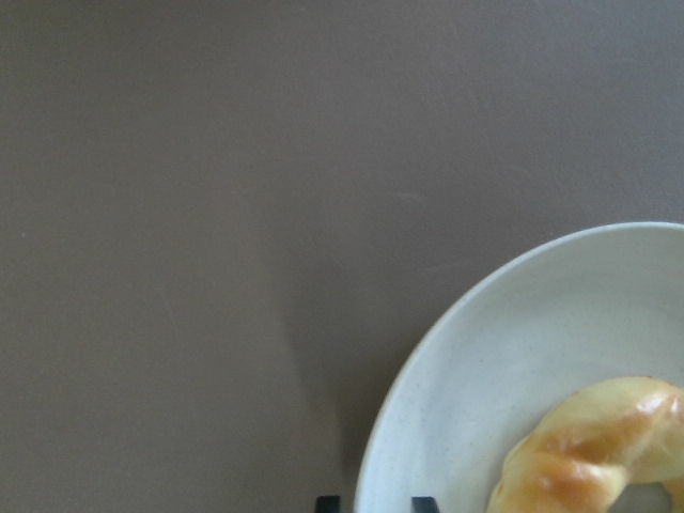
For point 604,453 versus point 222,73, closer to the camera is point 604,453.
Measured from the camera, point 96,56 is 16.9 cm away.
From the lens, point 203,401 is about 16.8 cm away.
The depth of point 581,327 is 17.7 cm.
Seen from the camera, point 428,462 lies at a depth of 16.2 cm.
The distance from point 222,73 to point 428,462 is 15.0 cm.
